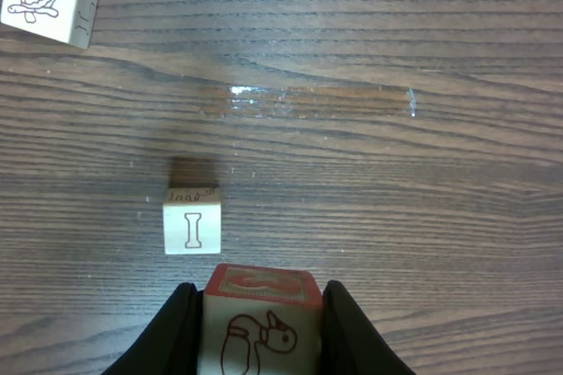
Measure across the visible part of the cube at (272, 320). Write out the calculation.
Real size ≈ 2.7 cm
Edges: (203, 319), (320, 322)
Apparent size = √((320 − 203)² + (322 − 319)²) = 117 px
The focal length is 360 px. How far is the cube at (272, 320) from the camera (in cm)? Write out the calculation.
Depth = focal length × real size ÷ apparent size = 360 × 2.7 ÷ 117 = 8.3 cm
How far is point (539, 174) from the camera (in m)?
0.240
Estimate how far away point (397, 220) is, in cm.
23.6
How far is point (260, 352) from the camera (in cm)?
8.1
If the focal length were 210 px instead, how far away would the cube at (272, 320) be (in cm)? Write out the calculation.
Depth = focal length × real size ÷ apparent size = 210 × 2.7 ÷ 117 = 4.8 cm
